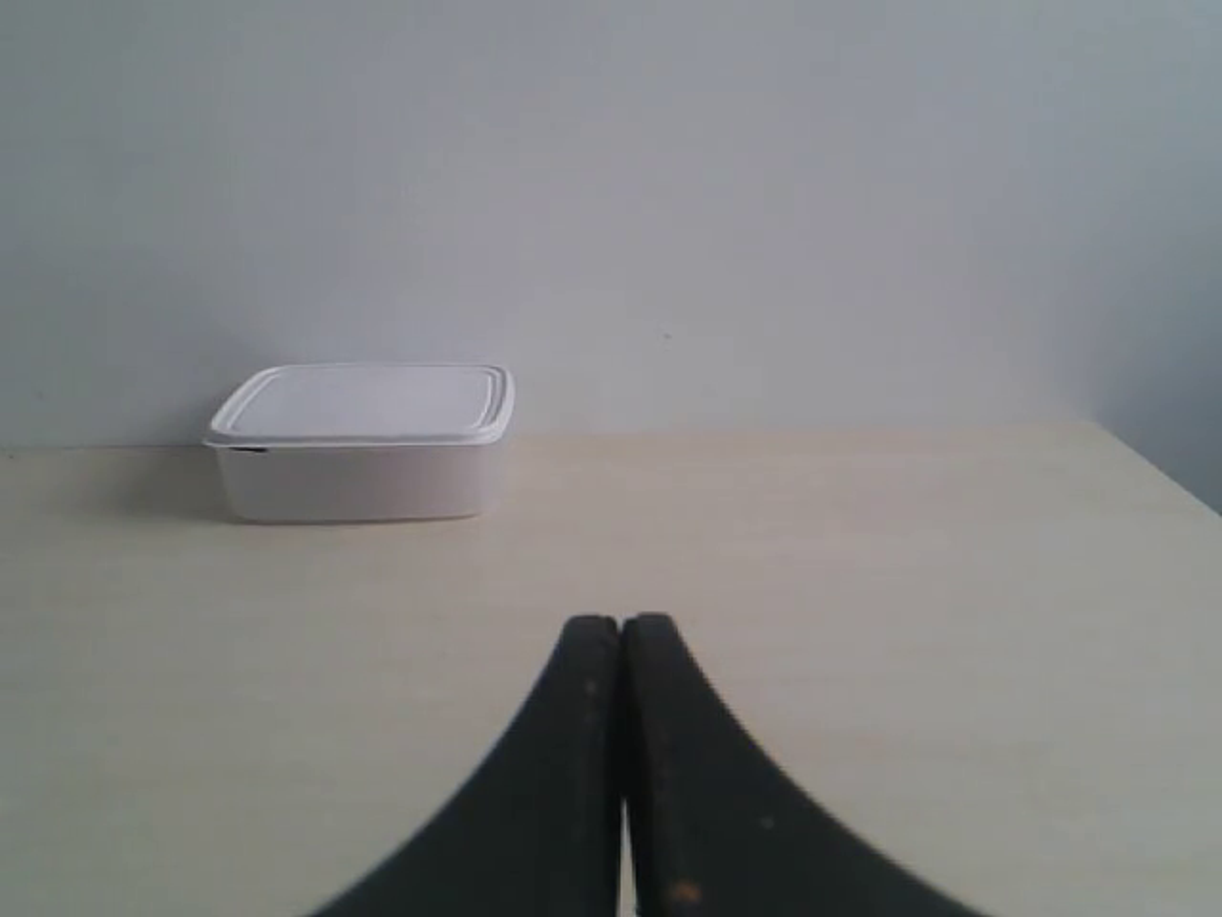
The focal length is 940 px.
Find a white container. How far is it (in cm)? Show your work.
Pixel: (333, 440)
Edge pixels: (205, 442), (503, 442)
Span in the image = 503 - 205 = 298 px
Physical span ≈ 17.9 cm
Depth = focal length * physical span / span in the image = 940 * 17.9 / 298 = 56.5 cm
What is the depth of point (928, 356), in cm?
70.7
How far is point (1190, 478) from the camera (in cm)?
77.8
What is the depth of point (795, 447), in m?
0.71
